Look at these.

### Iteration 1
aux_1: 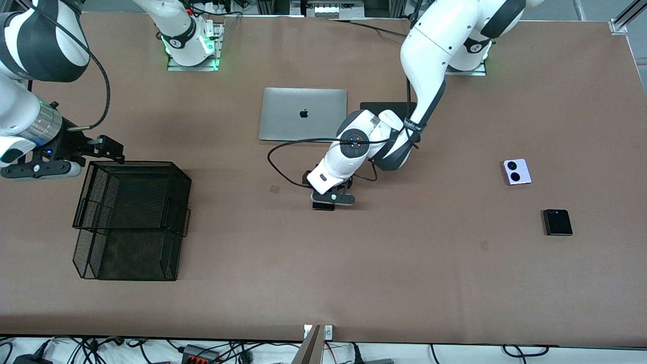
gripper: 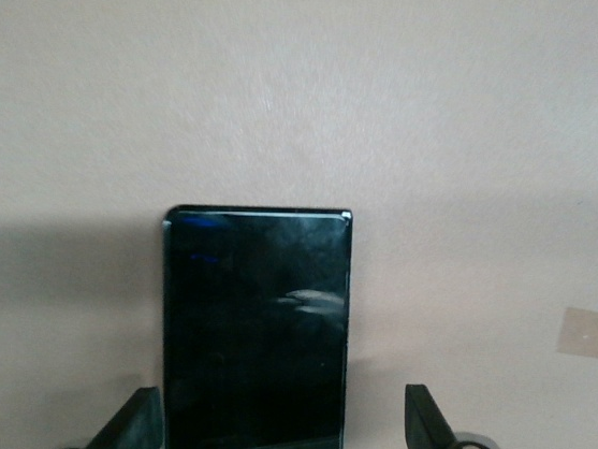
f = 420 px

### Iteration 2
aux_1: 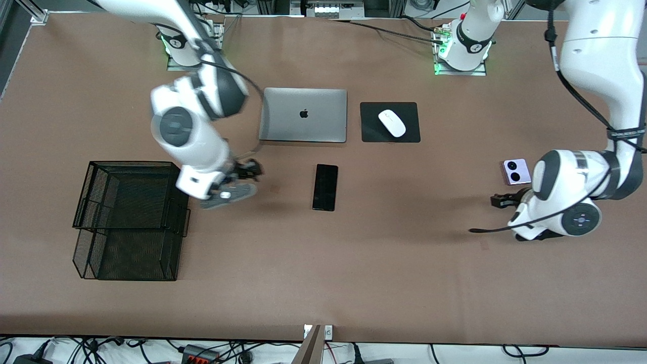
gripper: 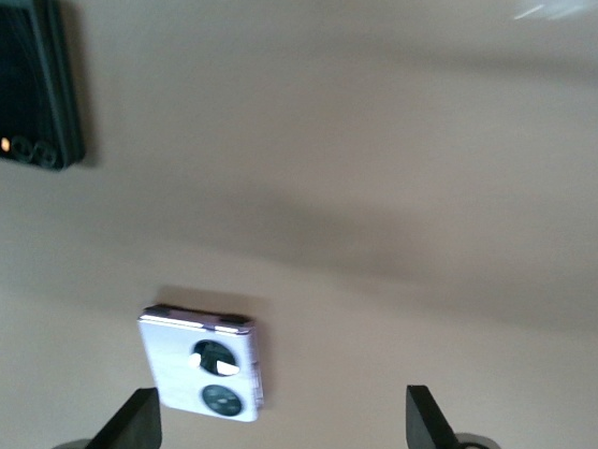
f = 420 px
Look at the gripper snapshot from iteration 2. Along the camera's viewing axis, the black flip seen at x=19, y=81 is 207 millimetres out.
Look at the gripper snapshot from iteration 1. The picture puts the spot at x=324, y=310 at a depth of 162 millimetres.
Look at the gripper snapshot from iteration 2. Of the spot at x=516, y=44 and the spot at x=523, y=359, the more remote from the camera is the spot at x=523, y=359.
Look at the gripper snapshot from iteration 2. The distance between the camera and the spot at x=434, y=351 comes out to 240 millimetres.
